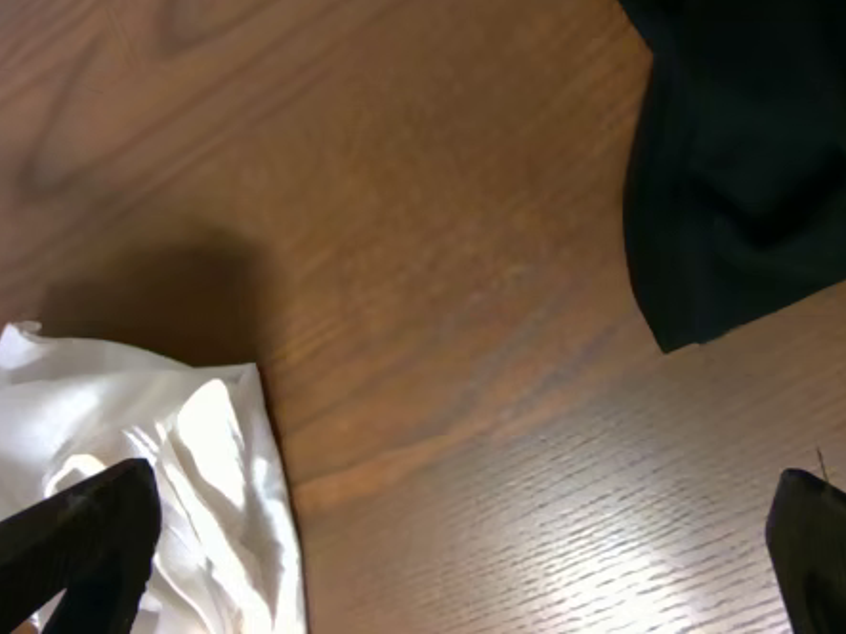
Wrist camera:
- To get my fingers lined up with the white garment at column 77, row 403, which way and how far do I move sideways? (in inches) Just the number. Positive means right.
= -7.2
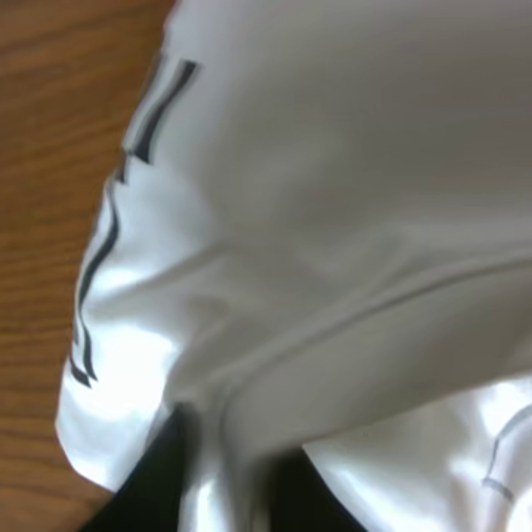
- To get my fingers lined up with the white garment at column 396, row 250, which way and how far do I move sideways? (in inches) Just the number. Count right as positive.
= 2.0
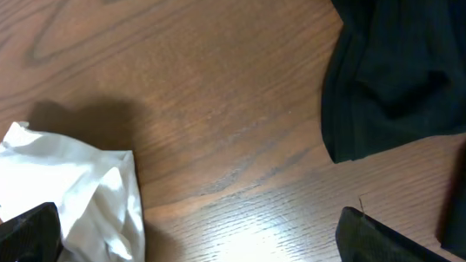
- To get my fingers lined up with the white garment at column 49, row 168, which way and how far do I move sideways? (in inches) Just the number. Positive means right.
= -6.1
